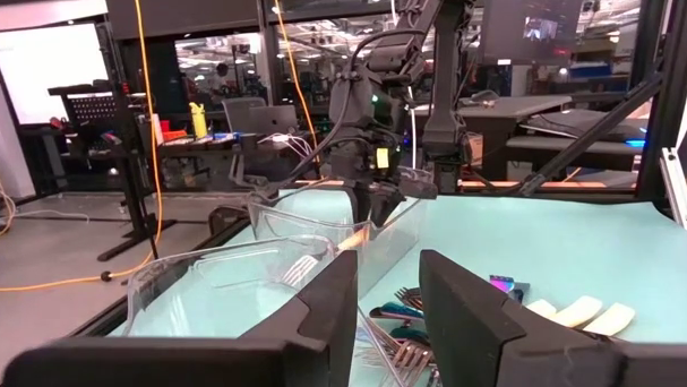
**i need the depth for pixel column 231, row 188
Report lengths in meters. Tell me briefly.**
The range from the camera to pixel column 231, row 188 is 3.752 m.

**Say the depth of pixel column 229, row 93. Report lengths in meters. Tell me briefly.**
The camera sees pixel column 229, row 93 at a depth of 3.616 m.

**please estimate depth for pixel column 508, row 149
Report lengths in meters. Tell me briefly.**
Pixel column 508, row 149 lies at roughly 1.025 m from the camera.

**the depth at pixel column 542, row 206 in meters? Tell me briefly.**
The depth of pixel column 542, row 206 is 0.693 m.

